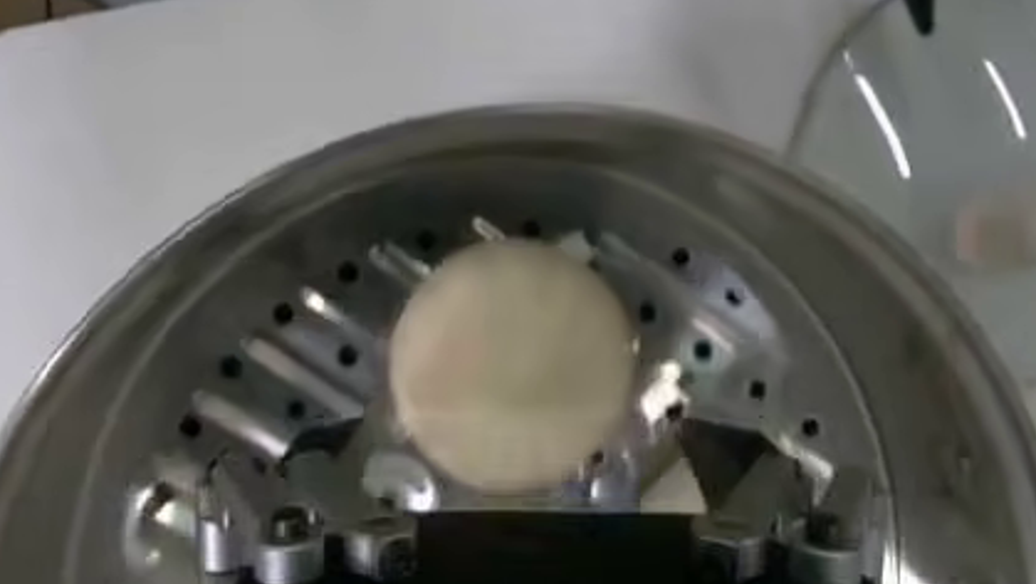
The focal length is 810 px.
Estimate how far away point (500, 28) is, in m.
0.428
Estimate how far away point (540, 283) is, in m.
0.247
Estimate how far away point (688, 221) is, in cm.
28.0
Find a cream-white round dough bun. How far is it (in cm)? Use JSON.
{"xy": [513, 350], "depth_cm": 24.3}
